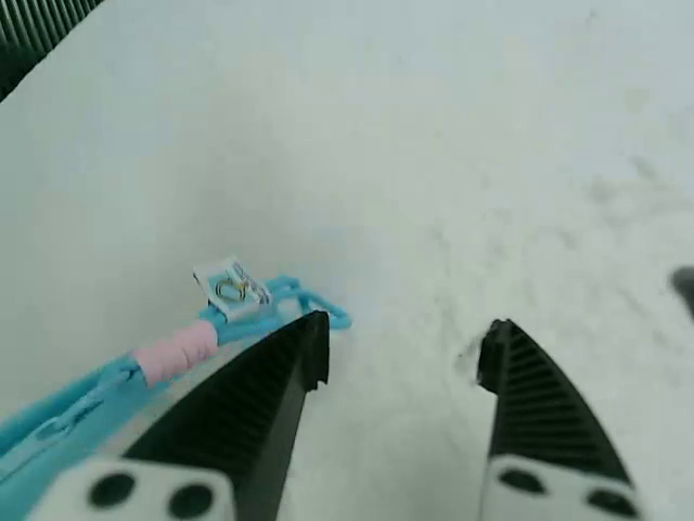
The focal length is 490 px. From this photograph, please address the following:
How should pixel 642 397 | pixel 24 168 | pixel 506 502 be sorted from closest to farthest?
pixel 506 502, pixel 642 397, pixel 24 168

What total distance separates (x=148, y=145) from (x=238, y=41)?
0.10 metres

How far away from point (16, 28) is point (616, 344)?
1177 mm

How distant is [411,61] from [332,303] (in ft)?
0.47

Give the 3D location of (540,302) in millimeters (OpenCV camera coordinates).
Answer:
(92, 21, 248)

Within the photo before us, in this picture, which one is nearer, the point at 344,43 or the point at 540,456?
the point at 540,456

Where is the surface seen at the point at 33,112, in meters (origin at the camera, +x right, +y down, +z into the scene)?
(-0.266, -0.121, 0.399)

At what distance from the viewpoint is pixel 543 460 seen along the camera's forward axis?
0.252 ft

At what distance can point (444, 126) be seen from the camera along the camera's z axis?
0.26 m

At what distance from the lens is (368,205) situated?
11.14 inches

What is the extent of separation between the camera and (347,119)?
28.4 centimetres

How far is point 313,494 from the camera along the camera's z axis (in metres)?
0.32

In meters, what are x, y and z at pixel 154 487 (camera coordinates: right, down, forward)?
(-0.031, 0.034, 0.073)

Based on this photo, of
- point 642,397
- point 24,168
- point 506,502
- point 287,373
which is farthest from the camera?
point 24,168

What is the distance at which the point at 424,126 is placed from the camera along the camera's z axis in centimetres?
26.6

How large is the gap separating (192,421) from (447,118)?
213 millimetres

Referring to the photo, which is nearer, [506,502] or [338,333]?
[506,502]

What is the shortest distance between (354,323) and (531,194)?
124mm

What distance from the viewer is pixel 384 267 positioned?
0.28 m

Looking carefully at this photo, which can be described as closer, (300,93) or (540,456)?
(540,456)

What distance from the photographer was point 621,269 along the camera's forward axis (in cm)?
23.2

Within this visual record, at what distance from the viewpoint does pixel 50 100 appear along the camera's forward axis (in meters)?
0.39

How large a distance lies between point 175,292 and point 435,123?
0.22 metres
